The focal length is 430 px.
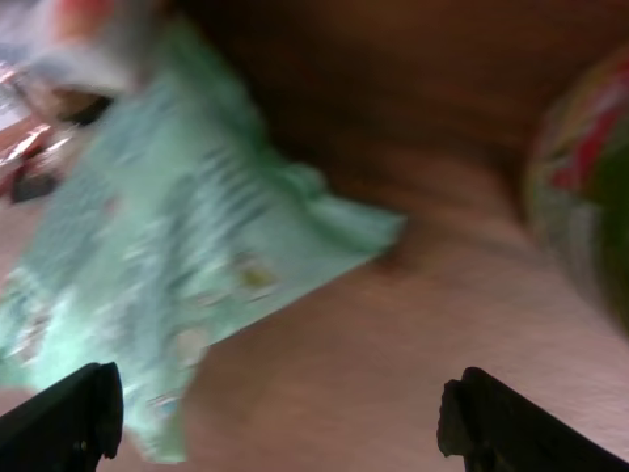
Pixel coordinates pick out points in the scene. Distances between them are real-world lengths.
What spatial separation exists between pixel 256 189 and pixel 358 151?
4.1 cm

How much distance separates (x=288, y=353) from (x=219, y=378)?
0.029m

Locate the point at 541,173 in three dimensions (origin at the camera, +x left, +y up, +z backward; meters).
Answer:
(-0.057, 0.016, -0.112)

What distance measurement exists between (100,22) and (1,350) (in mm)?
103

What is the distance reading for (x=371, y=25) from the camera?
0.369 ft

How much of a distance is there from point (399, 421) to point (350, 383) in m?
0.019

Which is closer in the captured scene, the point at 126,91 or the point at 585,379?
the point at 126,91

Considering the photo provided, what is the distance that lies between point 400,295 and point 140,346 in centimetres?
7.4

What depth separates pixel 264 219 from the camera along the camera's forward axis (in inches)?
3.67

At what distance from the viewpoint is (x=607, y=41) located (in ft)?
0.341

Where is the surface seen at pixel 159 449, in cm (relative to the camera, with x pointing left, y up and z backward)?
(4.6, -6.3, -12.2)

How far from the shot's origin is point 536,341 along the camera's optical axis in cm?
12.4

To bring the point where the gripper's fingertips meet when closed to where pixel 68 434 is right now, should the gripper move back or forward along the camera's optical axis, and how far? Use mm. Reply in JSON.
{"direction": "back", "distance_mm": 18}

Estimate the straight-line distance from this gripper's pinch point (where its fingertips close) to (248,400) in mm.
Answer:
61

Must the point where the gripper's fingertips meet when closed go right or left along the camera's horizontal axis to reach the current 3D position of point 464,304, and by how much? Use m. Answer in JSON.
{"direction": "right", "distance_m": 0.051}

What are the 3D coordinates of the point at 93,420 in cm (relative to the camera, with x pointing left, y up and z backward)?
(4.7, -3.9, -8.6)

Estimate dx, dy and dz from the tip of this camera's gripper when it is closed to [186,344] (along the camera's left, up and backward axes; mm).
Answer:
(23, 8, -8)

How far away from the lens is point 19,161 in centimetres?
12.4

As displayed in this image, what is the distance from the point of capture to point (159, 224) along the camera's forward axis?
95 mm

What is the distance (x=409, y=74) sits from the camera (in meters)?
0.114

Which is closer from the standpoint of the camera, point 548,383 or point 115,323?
point 115,323

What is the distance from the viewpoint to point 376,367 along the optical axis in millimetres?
136

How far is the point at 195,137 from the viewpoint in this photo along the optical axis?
91mm

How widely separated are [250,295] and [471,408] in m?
0.052
